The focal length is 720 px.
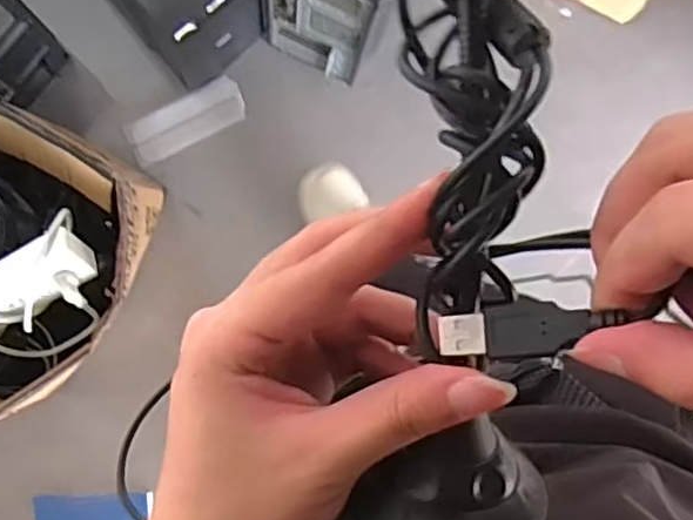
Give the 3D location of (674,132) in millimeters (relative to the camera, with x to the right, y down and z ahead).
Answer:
(76, -30, 190)

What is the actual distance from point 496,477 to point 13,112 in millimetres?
981

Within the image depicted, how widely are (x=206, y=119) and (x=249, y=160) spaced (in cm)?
11.6

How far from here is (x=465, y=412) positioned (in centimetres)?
21.0

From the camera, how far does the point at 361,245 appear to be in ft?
0.696

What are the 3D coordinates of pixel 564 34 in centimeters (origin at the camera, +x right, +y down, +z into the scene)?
(38.6, -41.0, 145.3)

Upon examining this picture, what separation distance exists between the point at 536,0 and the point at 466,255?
51.83 inches

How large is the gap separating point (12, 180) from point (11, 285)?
0.184 metres

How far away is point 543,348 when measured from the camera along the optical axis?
207mm

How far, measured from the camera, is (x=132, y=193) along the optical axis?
1056 mm

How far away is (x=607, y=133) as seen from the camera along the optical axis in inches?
58.40

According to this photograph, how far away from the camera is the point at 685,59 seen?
1.442 metres

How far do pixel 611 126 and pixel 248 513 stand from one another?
4.597 feet

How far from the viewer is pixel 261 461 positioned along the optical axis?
0.213 metres

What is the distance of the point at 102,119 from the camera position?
1385mm

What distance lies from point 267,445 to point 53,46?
127.4 cm

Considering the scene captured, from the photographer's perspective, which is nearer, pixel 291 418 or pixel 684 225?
pixel 684 225

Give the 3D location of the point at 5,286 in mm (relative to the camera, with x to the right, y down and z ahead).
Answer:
(-489, 38, 965)

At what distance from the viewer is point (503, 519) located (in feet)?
0.753
